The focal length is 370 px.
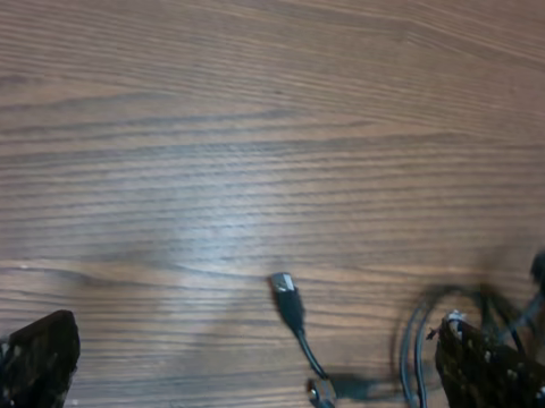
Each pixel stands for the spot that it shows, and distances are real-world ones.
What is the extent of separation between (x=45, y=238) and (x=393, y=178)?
259mm

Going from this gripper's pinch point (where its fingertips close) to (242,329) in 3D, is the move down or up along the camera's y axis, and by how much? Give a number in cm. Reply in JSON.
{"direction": "down", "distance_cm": 5.3}

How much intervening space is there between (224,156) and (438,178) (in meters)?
0.187

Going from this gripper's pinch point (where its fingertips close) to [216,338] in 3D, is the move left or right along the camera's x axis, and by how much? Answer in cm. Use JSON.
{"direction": "left", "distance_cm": 3.5}

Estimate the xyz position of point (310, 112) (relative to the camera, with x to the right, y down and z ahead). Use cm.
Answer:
(3.0, -7.3, 29.5)

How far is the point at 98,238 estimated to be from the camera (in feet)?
0.771

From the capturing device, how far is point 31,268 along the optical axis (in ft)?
0.726

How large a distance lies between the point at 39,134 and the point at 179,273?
129 mm

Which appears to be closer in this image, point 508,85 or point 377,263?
point 377,263

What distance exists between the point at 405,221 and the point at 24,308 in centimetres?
27.8

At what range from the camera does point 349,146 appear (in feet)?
0.987

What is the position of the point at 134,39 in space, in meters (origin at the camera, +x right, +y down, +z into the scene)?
(-0.099, -0.119, 0.262)

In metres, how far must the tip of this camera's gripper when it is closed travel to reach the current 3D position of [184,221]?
0.169

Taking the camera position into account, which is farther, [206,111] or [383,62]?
[383,62]

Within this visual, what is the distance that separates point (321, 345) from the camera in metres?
0.268

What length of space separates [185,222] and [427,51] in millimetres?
269

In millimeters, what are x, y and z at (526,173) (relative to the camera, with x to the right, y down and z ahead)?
(241, -29, 353)

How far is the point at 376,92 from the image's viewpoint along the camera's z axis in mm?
317

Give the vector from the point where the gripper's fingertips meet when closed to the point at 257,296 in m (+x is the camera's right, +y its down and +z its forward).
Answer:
(-0.008, 0.031, 0.165)

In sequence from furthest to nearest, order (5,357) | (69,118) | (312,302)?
(312,302) → (69,118) → (5,357)

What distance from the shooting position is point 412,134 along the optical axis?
0.321m

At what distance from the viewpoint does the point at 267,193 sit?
0.274 m

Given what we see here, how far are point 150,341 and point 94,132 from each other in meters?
0.144

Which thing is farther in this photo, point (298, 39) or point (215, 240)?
point (298, 39)

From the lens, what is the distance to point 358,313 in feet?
0.921

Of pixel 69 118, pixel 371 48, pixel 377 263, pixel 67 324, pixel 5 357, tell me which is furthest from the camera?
pixel 371 48

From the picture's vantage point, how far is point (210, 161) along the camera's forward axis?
0.869ft
